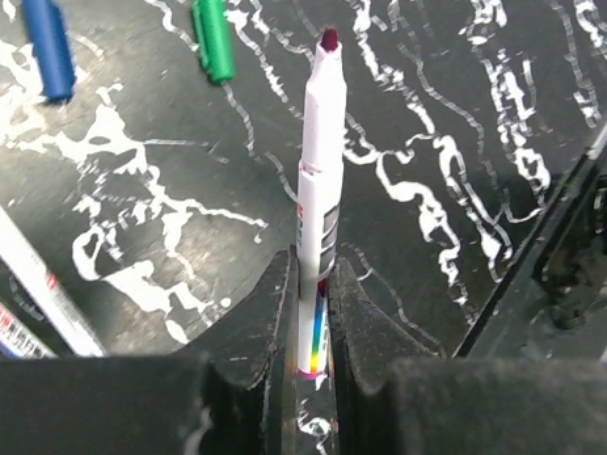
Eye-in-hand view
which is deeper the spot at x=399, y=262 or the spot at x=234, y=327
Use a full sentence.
Out of the spot at x=399, y=262 and the spot at x=234, y=327, the one further from the camera is the spot at x=399, y=262.
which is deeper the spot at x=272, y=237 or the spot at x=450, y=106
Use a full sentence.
Out of the spot at x=272, y=237 and the spot at x=450, y=106, the one further from the camera is the spot at x=450, y=106.
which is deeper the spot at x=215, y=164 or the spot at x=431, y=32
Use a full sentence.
Out of the spot at x=215, y=164 and the spot at x=431, y=32, the one further from the camera is the spot at x=431, y=32.
